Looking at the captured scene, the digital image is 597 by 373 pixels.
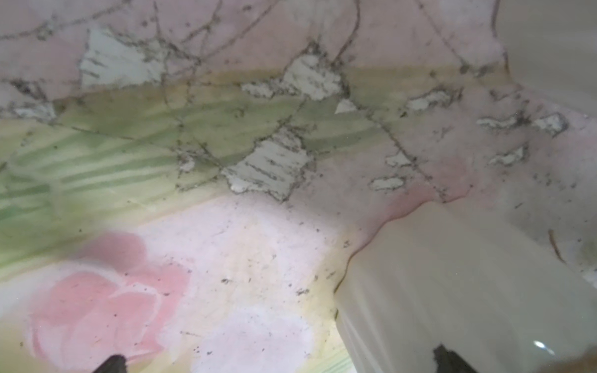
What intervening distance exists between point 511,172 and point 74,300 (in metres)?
0.178

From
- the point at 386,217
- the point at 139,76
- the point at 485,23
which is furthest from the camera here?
the point at 386,217

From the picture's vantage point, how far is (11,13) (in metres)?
0.072

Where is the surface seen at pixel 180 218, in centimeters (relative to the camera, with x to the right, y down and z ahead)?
(-4.0, 1.0, 11.1)

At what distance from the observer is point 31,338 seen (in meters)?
0.115

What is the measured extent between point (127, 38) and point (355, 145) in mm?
75

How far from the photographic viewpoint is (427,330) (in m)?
0.109

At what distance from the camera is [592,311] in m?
0.098

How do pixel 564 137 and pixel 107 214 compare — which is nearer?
pixel 107 214

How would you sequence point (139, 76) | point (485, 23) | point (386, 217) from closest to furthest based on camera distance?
point (139, 76) < point (485, 23) < point (386, 217)

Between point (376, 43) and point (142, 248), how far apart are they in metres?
0.098

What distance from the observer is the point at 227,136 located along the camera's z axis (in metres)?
0.102

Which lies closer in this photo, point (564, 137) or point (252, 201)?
point (252, 201)

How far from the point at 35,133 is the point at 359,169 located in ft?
0.327

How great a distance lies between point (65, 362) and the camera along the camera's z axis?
0.408ft

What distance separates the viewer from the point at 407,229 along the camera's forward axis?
13.5 centimetres

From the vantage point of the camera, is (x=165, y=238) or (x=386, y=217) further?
(x=386, y=217)

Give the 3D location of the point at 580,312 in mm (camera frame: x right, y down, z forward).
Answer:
(79, 33, 98)

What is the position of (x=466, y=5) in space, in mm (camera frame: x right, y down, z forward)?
(51, -52, 105)

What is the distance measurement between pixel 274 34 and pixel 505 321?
0.100 m

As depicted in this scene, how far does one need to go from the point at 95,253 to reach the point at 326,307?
0.098m

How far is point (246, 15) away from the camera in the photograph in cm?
8.8

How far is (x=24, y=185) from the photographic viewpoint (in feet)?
0.297
